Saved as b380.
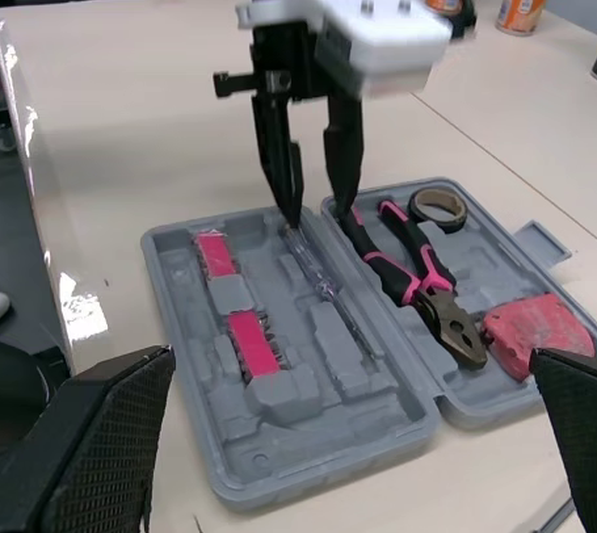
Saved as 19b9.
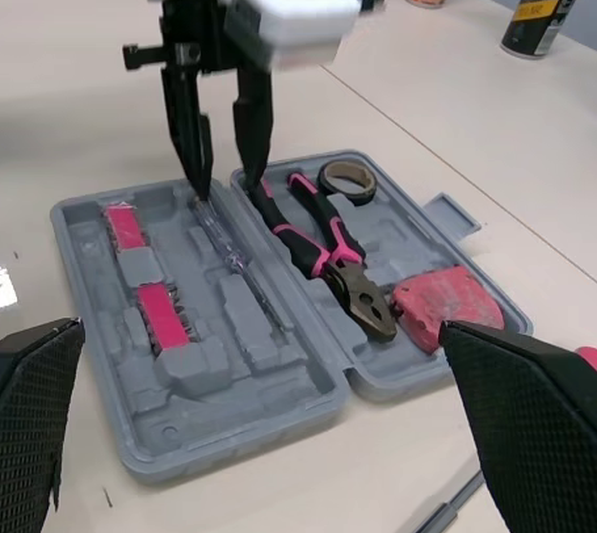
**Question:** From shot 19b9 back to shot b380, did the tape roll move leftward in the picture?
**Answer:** no

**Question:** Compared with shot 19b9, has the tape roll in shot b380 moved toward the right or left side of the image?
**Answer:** right

